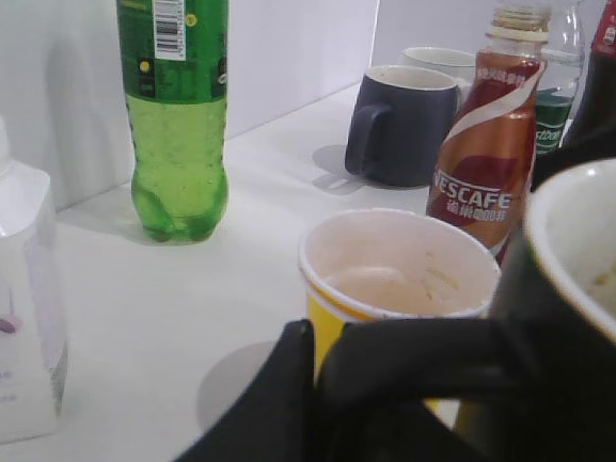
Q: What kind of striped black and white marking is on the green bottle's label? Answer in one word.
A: Barcode
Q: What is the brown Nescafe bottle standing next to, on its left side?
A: It is standing next to a dark mug.
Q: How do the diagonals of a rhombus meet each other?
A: They cross at right angles and cut each other in half.
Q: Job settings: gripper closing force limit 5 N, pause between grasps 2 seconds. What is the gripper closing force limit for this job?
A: 5 N
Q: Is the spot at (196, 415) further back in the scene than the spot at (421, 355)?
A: Yes
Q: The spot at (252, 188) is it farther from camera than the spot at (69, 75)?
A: Yes
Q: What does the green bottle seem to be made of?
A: Clear green plastic
